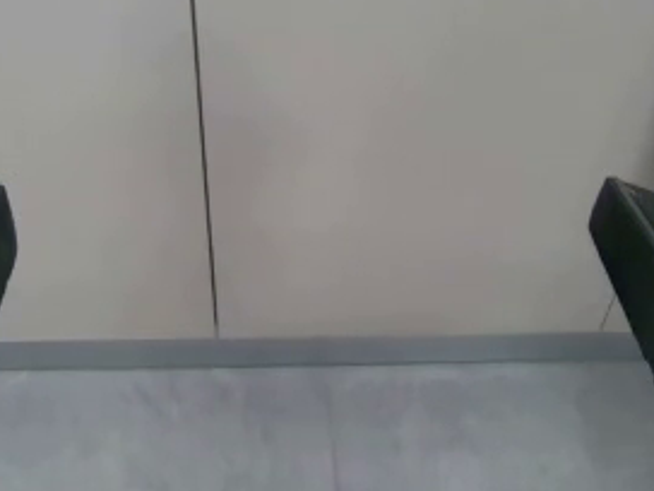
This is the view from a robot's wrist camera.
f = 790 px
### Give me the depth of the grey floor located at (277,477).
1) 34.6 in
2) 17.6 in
1

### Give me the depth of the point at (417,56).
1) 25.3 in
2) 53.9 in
1

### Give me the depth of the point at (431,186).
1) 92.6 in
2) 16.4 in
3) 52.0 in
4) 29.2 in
4

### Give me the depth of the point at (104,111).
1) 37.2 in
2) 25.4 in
2

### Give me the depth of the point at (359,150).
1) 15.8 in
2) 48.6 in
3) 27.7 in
3

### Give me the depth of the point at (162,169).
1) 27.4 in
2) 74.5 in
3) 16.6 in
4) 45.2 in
1

